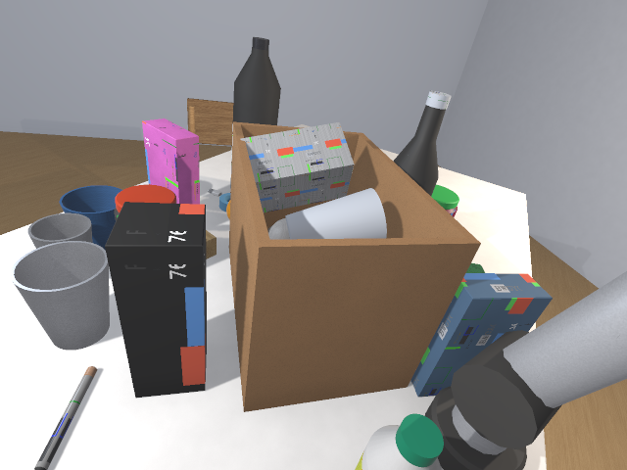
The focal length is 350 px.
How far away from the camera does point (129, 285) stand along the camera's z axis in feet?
0.94

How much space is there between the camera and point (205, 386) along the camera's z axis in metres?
0.39

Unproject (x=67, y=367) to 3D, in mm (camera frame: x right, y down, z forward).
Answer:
(-272, 146, 385)

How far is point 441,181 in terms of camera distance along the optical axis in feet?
3.44

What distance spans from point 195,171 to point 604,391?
2.12m

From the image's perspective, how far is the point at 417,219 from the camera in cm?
39.2

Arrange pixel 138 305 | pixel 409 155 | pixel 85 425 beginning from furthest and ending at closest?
pixel 409 155 > pixel 85 425 > pixel 138 305

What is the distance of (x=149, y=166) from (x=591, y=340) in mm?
614

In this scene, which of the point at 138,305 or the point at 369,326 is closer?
the point at 138,305

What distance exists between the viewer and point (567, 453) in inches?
54.48

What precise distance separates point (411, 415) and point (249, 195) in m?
0.22

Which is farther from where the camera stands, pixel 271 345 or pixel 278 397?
pixel 278 397

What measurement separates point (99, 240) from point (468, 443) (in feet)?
1.82

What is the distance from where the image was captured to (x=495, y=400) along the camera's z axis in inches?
11.80

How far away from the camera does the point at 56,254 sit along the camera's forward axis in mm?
400

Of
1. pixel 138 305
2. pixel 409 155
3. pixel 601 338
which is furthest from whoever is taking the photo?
pixel 409 155

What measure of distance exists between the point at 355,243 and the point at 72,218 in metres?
0.41

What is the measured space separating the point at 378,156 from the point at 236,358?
1.062 feet

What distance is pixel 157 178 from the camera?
0.59m

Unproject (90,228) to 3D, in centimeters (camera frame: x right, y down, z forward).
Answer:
(-29.1, -0.8, 45.6)

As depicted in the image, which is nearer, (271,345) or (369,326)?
(271,345)

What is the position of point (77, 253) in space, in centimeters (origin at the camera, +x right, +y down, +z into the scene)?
(-27.7, 2.1, 41.0)

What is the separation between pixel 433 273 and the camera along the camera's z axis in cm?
32.2
